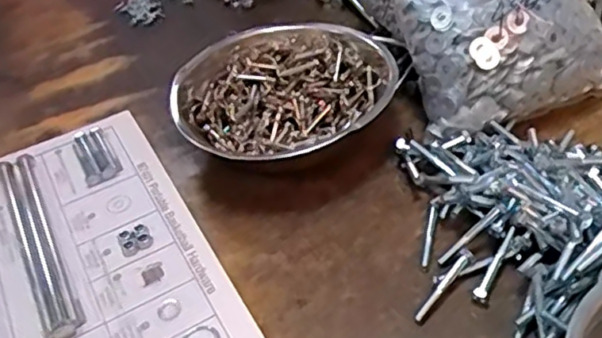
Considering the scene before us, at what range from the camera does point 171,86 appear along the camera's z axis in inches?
24.89

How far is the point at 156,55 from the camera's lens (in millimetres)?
822

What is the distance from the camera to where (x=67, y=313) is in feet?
1.634

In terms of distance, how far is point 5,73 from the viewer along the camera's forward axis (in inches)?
31.27

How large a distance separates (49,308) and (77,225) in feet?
0.304

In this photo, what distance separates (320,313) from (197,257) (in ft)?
0.400

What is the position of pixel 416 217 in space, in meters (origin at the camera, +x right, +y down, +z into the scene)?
(0.102, 0.043, 0.545)

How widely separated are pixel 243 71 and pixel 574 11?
1.103 feet

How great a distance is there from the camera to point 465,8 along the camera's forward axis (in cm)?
58.7

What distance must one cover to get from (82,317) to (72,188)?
0.149 meters

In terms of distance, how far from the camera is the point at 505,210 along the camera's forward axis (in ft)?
1.643

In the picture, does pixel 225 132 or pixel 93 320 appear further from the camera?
pixel 225 132

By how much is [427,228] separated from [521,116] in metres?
0.168

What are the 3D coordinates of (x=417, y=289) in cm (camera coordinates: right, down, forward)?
(9.2, 9.5, 49.2)

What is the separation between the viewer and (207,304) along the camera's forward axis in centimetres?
50.2

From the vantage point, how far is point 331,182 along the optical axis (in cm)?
59.1

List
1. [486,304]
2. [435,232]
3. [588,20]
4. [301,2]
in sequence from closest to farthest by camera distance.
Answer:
[486,304] < [435,232] < [588,20] < [301,2]

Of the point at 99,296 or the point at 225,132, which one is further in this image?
the point at 225,132

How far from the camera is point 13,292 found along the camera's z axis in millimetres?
530

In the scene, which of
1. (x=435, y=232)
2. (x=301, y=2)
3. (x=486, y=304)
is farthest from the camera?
(x=301, y=2)

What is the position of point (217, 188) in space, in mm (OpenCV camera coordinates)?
(-79, 18, 596)

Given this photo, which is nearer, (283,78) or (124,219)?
(124,219)

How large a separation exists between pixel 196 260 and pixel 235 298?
57 mm
